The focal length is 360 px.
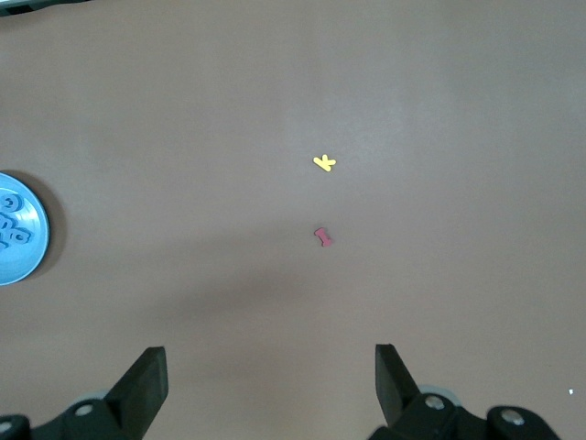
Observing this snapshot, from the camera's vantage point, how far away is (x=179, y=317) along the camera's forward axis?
63.4 centimetres

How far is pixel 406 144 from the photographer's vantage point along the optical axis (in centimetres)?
59.0

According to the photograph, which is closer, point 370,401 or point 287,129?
point 287,129

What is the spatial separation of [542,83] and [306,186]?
420mm

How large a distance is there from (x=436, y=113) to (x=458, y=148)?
2.71 inches

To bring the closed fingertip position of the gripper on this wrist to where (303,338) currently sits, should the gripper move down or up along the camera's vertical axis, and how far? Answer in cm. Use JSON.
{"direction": "down", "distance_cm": 14.9}

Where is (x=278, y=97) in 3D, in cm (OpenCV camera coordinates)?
(-2.7, -20.5, 58.8)

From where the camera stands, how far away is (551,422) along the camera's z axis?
0.638 meters

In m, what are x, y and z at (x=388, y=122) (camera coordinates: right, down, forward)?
(0.156, -0.164, 0.587)

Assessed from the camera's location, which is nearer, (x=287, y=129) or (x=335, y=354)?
(x=287, y=129)

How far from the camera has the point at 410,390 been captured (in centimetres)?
11.4

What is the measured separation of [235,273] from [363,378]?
0.297m

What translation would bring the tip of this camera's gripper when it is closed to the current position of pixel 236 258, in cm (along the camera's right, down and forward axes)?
(-9.1, 0.4, 45.6)

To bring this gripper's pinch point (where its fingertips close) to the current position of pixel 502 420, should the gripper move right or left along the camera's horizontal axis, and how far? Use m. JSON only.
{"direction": "right", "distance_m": 0.066}

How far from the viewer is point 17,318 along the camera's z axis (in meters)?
0.642

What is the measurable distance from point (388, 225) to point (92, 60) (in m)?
0.570

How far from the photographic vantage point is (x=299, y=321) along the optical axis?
62.9cm

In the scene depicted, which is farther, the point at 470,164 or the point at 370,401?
the point at 370,401

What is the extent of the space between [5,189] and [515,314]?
36.06 inches

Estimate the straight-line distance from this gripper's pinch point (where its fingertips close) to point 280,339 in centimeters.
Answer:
49.4

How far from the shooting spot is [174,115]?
595 millimetres

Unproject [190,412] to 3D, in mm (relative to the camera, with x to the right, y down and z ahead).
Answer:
(-193, 354, 653)

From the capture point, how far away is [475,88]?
0.577 metres

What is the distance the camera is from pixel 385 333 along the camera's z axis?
2.059 ft

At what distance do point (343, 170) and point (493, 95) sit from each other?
274 mm
